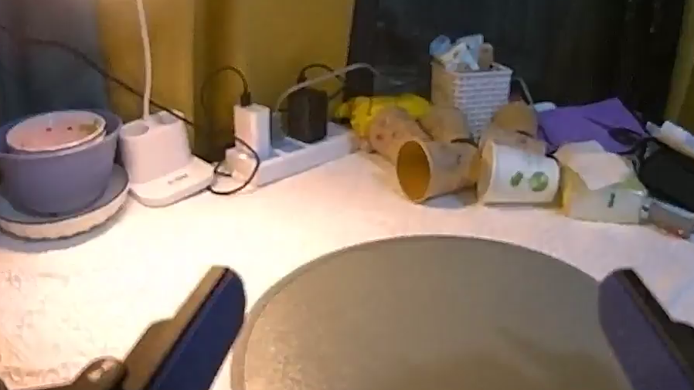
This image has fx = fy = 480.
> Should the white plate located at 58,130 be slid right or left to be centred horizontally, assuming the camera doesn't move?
right
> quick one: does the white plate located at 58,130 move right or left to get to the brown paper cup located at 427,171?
right
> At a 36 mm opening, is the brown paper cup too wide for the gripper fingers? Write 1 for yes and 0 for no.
1
